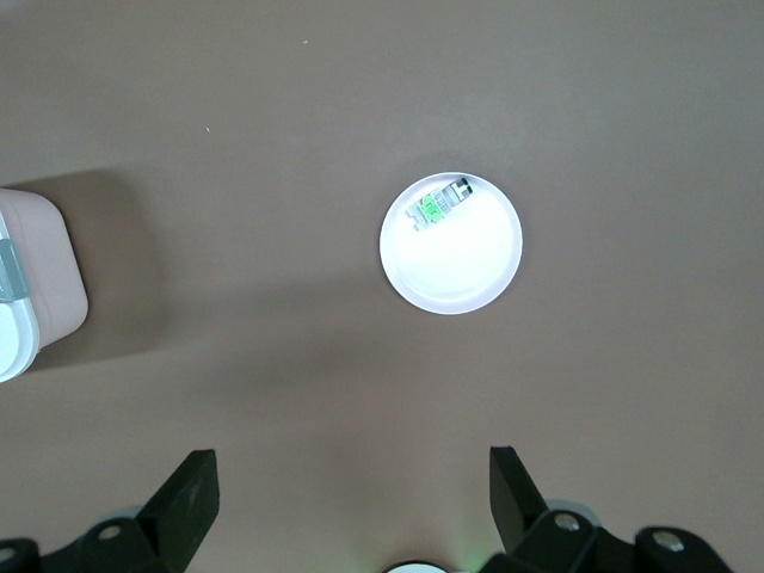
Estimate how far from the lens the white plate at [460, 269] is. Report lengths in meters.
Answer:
0.617
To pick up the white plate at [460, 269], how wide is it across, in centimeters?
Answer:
18.5
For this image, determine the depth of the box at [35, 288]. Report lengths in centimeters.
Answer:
52.6
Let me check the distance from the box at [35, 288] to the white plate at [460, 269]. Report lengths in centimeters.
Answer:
51.1
